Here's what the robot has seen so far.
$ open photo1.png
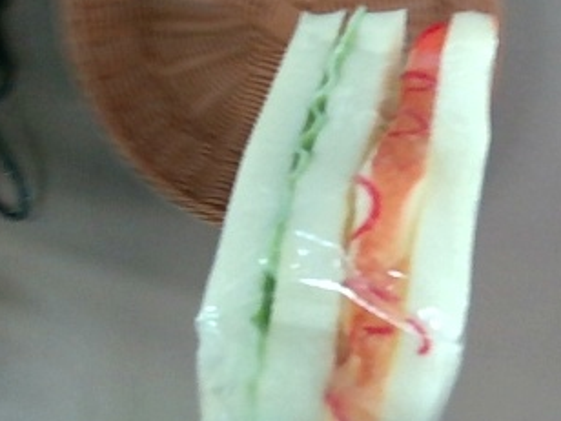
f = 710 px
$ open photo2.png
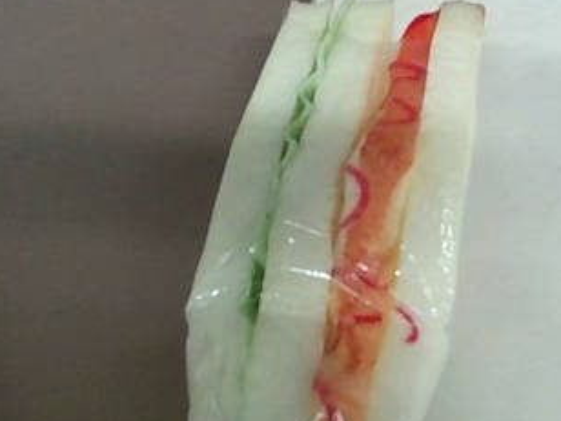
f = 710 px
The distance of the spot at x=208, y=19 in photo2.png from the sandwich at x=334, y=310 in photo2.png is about 142 millimeters.
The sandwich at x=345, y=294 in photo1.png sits 122 millimeters from the camera.
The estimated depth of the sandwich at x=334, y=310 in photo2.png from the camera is 121 millimeters.
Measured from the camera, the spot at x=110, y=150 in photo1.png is 593 millimeters away.
